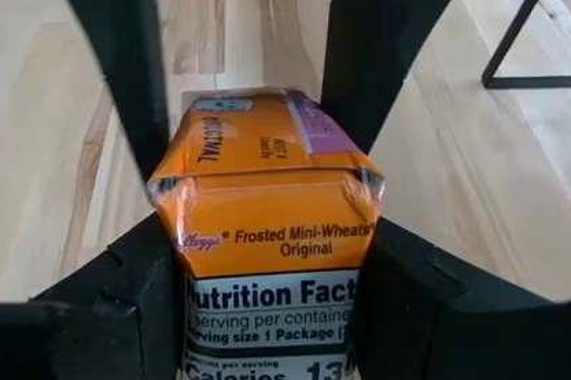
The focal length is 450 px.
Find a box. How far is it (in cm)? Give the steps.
Pixel: (266, 228)
Edge pixels: (169, 233), (374, 233)
Size in pixels = 374 - 169 = 205 px
Real size ≈ 3.5 cm
Depth = focal length · real size / size in pixels = 450 · 3.5 / 205 = 7.7 cm
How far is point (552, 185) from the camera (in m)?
0.29
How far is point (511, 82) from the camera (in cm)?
34.7
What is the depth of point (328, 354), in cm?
8.1
